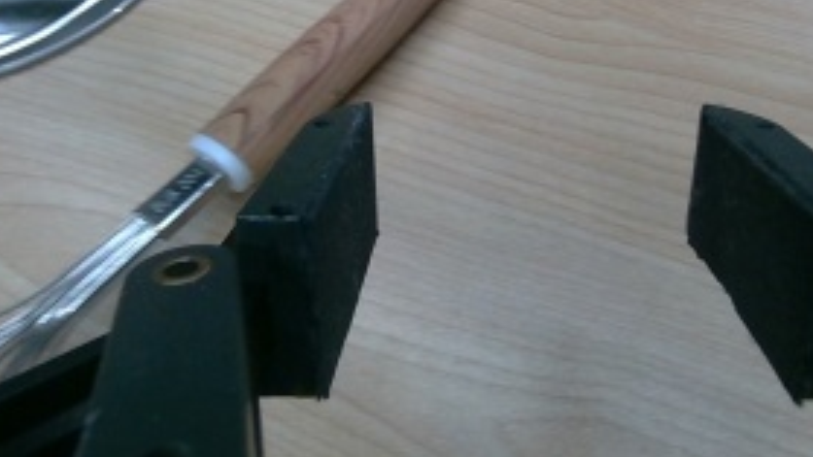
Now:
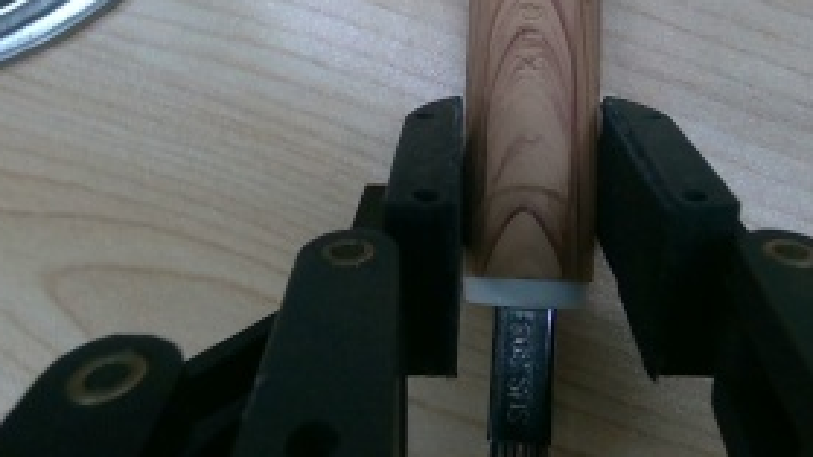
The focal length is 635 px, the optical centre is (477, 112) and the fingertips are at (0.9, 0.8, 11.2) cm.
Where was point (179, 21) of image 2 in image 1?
[105, 61]
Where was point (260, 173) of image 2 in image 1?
[142, 147]
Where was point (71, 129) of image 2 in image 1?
[12, 121]
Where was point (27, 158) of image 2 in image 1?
out of view
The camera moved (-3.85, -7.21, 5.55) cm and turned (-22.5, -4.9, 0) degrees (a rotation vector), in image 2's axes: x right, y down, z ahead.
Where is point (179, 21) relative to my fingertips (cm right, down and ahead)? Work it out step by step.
Same point in image 1: (105, 61)
Lens distortion: small
With the camera's turn undone = (105, 61) rotated by (22.5, 4.9, 0) degrees = (137, -203)
Shift in y = -203 - 21 = -224 px
Pixels from centre = -203 - 112 = -315 px
Depth = (focal length × move down - pixels from centre × move ahead) / shift = (635 × (-7.21) - (-315) × 5.55) / (-224) = (-4578.35 - (-1748.25)) / (-224) = -2830.1 / (-224) = 12.6 cm
Right of the camera = (x - centre x) × depth / focal length = (179 - 477) × 12.6 / 635 = -5.9 cm
Down from the camera = (y - centre y) × depth / focal length = (21 - 112) × 12.6 / 635 = -1.8 cm
Offset = (right, down, depth) - fingertips = (-5.9, -1.8, 12.6) - (0.9, 0.8, 11.2) = (-6.8, -2.6, 1.4) cm
If I closed now, would that point be between the fingertips? no
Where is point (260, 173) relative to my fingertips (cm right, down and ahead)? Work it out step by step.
Same point in image 1: (142, 147)
Lens distortion: small
With the camera's turn undone = (142, 147) rotated by (22.5, 4.9, 0) degrees = (192, -107)
Shift in y = -107 - 173 = -280 px
Pixels from centre = -107 - 112 = -219 px
Depth = (focal length × move down - pixels from centre × move ahead) / shift = (635 × (-7.21) - (-219) × 5.55) / (-280) = (-4578.35 - (-1215.45)) / (-280) = -3362.9 / (-280) = 12.0 cm
Right of the camera = (x - centre x) × depth / focal length = (260 - 477) × 12.0 / 635 = -4.1 cm
Down from the camera = (y - centre y) × depth / focal length = (173 - 112) × 12.0 / 635 = 1.2 cm
Offset = (right, down, depth) - fingertips = (-4.1, 1.2, 12.0) - (0.9, 0.8, 11.2) = (-5.0, 0.4, 0.8) cm
If I closed now, would that point be between the fingertips? no
